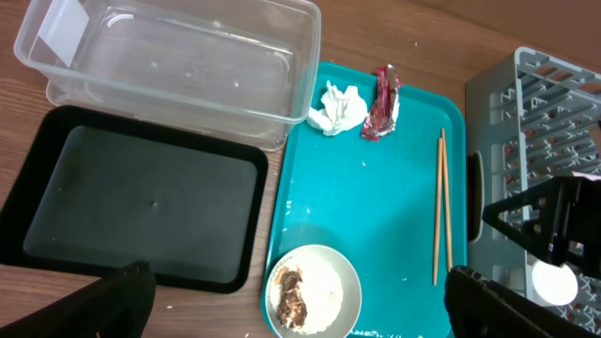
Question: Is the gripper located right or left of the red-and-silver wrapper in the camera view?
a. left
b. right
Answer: a.

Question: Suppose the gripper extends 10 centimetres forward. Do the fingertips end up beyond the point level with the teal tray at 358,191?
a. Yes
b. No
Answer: b.

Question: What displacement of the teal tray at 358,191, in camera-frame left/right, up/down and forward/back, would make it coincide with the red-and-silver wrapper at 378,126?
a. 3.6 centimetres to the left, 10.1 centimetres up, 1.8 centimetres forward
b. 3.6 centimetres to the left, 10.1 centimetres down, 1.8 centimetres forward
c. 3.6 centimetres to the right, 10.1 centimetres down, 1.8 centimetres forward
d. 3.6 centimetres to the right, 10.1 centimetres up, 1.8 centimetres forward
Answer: d.

